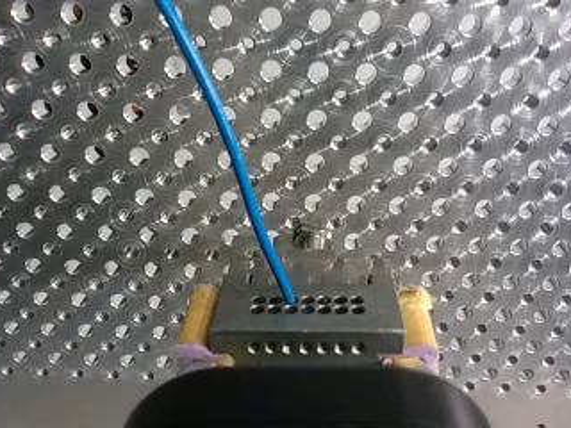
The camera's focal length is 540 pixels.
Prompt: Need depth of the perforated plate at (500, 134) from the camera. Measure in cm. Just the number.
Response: 23.4

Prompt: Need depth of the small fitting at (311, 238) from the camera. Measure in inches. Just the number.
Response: 10.0

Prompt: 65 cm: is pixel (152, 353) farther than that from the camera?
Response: No

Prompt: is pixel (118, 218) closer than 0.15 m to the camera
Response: No

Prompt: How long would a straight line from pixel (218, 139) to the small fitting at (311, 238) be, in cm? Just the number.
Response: 6.3

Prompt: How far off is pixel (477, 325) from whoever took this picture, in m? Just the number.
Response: 0.281

